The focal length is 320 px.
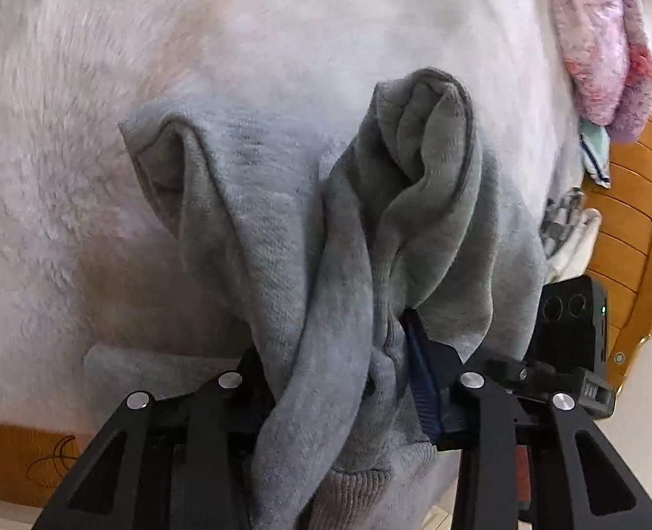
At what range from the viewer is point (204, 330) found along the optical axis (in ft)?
0.527

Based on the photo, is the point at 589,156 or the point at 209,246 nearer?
the point at 209,246

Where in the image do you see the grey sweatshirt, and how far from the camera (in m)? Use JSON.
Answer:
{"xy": [330, 246], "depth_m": 0.098}

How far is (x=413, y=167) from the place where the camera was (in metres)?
0.095

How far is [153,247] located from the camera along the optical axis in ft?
0.426

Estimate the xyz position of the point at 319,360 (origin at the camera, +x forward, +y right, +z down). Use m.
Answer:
(0.082, -0.002, 0.025)

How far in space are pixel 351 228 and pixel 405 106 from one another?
0.143 feet

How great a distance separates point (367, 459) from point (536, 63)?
648 mm

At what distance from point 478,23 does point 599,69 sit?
1.854 ft

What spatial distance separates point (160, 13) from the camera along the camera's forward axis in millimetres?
87

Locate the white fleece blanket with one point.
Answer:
(67,117)

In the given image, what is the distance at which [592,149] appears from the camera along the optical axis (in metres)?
0.812

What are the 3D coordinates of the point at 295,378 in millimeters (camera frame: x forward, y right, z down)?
(79, -8, 29)

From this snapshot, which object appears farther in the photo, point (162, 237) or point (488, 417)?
point (162, 237)

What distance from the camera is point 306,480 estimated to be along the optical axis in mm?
69

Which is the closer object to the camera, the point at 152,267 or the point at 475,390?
the point at 475,390

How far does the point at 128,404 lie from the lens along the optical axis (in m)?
0.071

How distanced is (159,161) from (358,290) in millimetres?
78

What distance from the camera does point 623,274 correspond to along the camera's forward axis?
3.015 ft
